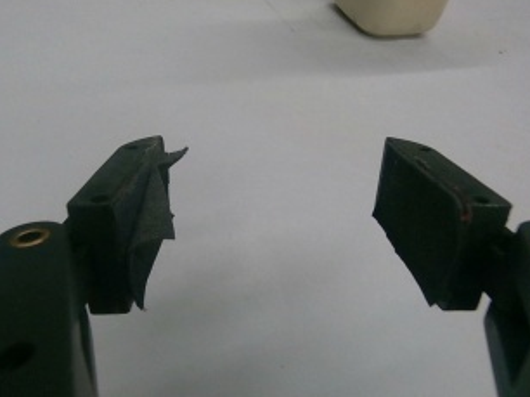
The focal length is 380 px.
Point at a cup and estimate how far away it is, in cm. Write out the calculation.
Position in the image: (394, 6)
Edges: (338, 9), (444, 9)
Size in the image = 444 - 338 = 106 px
Actual size ≈ 8.8 cm
Distance from the camera = focal length · actual size / size in the image = 380 · 8.8 / 106 = 31.5 cm
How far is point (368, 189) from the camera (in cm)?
20.1
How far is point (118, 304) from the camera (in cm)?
8.3
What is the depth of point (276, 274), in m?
0.159
